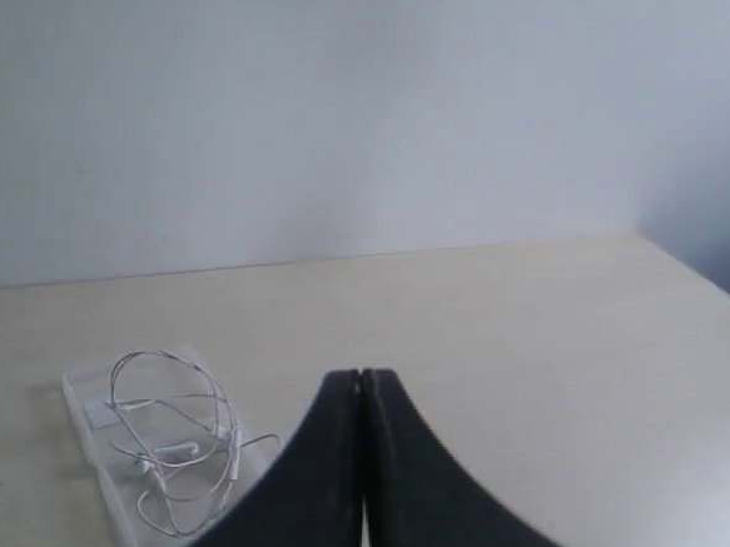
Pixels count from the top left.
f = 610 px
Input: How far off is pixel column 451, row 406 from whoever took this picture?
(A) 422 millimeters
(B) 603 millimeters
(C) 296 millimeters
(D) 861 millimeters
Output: B
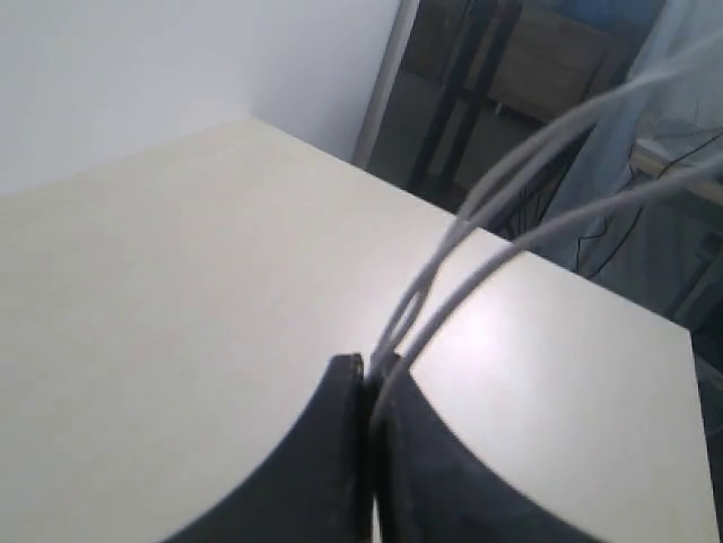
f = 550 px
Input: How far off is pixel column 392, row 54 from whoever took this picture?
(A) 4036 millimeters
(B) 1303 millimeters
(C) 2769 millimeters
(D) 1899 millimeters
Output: B
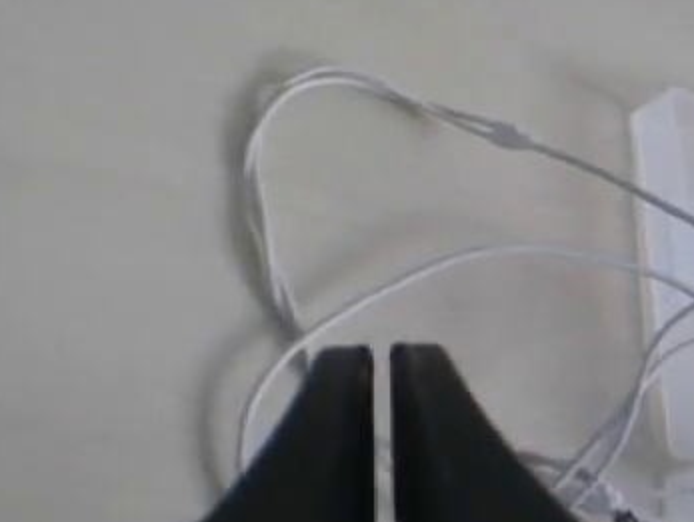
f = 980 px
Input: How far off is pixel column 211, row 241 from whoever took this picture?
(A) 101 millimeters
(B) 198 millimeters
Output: B
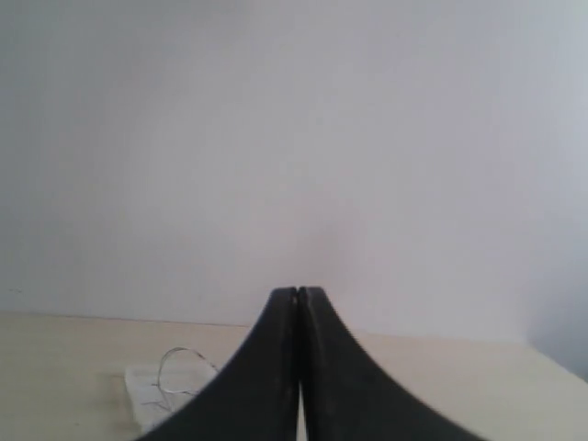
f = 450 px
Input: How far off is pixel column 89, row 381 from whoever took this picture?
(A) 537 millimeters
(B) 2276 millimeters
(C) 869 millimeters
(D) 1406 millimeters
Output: A
